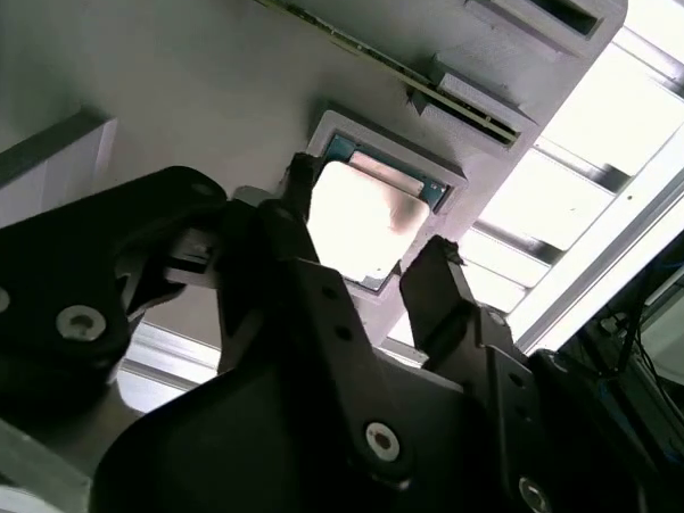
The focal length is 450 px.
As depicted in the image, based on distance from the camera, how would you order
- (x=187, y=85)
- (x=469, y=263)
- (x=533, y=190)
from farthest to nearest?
(x=469, y=263)
(x=533, y=190)
(x=187, y=85)

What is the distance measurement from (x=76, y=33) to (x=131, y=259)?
0.111m

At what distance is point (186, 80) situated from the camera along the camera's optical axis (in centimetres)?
15.7

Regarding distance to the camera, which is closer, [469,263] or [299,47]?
[299,47]

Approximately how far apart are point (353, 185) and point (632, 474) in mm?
113

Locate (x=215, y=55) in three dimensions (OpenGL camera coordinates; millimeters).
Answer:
(-43, 69, -152)

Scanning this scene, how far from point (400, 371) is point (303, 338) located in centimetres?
2.2

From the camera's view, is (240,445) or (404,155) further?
(404,155)

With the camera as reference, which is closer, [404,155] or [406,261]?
[404,155]

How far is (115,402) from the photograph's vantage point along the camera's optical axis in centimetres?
6.6

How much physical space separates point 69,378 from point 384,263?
0.131 m

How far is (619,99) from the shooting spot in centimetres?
16.5

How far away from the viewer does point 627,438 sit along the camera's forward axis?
0.092 m

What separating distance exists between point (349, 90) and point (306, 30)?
0.024 metres

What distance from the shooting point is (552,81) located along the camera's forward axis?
15.5 cm

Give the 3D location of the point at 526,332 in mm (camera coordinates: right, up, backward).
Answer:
(92, -38, -226)

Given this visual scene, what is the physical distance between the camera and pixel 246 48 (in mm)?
151

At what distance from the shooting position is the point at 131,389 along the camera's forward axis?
25.3 cm

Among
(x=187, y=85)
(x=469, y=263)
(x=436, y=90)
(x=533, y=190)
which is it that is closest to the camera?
(x=436, y=90)

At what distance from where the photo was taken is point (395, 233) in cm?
17.1

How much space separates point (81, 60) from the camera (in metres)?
0.154

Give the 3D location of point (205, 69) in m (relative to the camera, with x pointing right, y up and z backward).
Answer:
(-0.047, 0.065, -0.155)
